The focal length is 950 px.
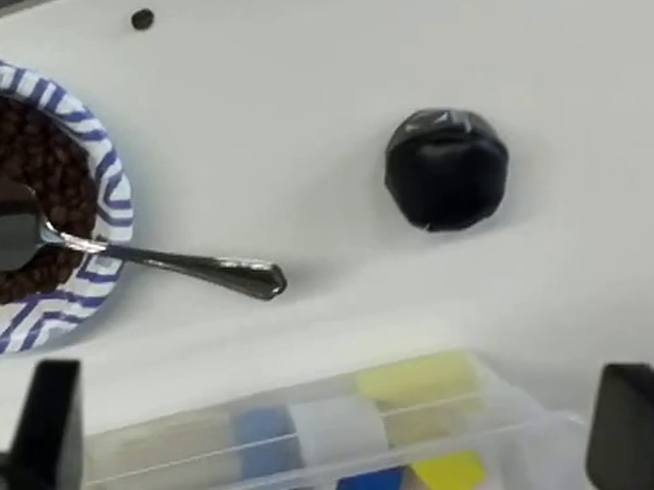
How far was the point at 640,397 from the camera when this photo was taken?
0.154 metres

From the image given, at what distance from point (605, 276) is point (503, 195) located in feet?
0.247

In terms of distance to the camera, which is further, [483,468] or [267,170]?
[483,468]

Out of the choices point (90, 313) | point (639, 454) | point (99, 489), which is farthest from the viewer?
point (99, 489)

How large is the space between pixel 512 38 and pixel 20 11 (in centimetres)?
23.8

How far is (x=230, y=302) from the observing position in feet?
1.699

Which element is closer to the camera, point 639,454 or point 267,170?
point 639,454

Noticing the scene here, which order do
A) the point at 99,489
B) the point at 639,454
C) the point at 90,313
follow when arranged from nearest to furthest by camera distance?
the point at 639,454 → the point at 90,313 → the point at 99,489

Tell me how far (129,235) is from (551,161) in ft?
0.717

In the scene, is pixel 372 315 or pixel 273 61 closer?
pixel 273 61

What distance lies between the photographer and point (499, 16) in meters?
0.483

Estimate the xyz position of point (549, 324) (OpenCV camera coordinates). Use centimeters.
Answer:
(11.9, 4.4, 55.3)

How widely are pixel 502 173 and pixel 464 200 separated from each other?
0.074 feet

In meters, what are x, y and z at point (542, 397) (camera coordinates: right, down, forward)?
(0.120, 0.087, 0.569)

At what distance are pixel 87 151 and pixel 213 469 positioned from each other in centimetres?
19.3

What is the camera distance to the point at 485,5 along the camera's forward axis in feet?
1.575

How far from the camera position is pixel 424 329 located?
0.543 m

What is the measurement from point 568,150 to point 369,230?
106 millimetres

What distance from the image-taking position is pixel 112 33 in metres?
0.457

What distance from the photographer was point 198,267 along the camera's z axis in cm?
48.9

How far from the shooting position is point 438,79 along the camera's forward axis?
0.491 m

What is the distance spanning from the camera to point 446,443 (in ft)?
1.544

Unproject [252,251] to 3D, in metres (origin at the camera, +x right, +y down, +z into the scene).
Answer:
(-0.040, 0.003, 0.511)
